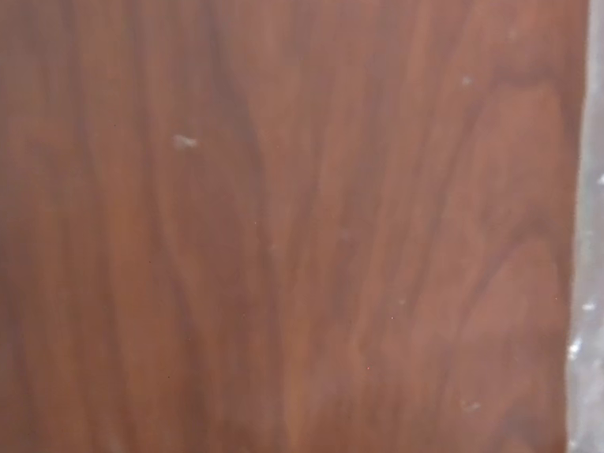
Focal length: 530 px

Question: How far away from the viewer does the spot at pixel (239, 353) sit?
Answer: Approximately 0.083 metres.

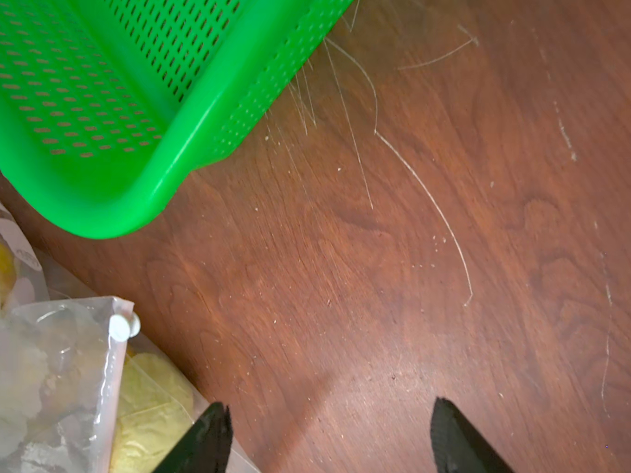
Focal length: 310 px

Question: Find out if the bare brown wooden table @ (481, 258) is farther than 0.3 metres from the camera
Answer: No.

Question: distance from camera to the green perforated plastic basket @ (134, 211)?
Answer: Approximately 0.140 metres.

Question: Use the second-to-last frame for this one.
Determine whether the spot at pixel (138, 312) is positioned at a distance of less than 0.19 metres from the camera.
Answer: Yes.

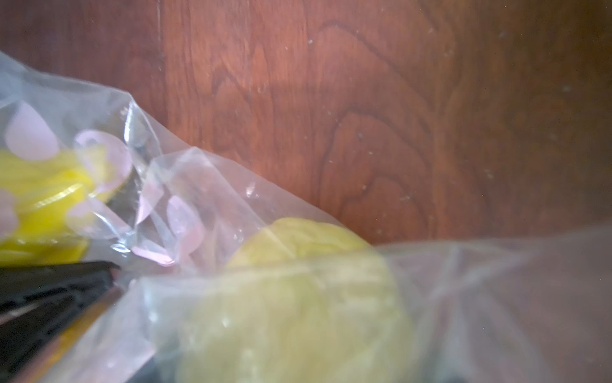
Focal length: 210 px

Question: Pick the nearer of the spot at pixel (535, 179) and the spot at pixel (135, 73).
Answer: The spot at pixel (535, 179).

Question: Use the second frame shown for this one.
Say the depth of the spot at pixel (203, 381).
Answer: Approximately 0.276 metres.

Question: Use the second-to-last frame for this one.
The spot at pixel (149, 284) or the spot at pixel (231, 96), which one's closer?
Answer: The spot at pixel (231, 96).

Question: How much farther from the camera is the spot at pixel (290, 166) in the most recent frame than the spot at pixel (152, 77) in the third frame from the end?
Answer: 0.031 metres.

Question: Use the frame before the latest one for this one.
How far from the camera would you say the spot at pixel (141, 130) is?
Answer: Approximately 0.217 metres.

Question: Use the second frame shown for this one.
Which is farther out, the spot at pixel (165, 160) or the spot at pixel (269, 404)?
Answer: The spot at pixel (269, 404).

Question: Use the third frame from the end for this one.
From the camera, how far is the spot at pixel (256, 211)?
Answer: Approximately 0.083 metres.

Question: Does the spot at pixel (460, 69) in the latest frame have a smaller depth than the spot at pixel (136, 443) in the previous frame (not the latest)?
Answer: Yes.

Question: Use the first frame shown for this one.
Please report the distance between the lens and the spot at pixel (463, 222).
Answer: Approximately 0.093 metres.

